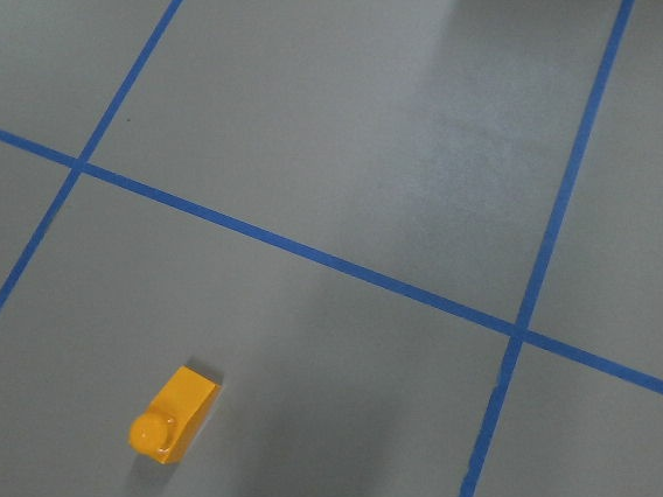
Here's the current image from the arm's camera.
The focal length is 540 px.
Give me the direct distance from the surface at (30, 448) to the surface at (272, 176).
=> My estimate is 29.1 cm.
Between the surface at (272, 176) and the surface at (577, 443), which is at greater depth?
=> The surface at (272, 176) lies farther out.
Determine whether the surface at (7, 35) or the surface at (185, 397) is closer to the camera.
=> The surface at (185, 397), I think.
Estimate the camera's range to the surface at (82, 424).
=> The camera is 41.3 cm from the surface at (82, 424).
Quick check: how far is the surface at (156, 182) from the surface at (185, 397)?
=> Approximately 19.2 cm.
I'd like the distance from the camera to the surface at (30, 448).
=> Around 40.8 cm.
